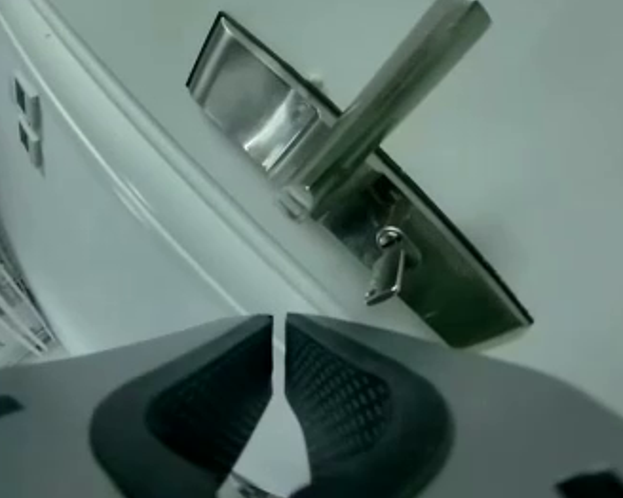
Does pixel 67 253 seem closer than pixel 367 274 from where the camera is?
No

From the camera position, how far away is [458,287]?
0.20 metres

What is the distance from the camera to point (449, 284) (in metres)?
0.20

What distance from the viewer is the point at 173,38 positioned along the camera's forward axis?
0.17m

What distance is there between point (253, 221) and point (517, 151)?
20.8 centimetres

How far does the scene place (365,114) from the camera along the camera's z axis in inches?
4.00

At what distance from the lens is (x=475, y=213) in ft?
0.57

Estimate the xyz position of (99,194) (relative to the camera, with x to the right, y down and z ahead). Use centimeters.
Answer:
(-31.3, -6.6, 35.4)

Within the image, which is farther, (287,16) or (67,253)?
(67,253)

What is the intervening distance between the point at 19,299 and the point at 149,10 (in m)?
3.21

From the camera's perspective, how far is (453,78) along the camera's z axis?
0.422ft

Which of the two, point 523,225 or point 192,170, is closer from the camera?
point 523,225

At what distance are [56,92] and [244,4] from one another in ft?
0.97

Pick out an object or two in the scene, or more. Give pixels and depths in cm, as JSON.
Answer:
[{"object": "key", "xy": [388, 259], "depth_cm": 18.0}]

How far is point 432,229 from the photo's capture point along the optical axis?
18.0cm

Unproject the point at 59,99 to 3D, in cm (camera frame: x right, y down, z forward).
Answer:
(-31.0, -16.7, 24.0)

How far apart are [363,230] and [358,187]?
0.03 metres

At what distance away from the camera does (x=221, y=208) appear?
260 millimetres
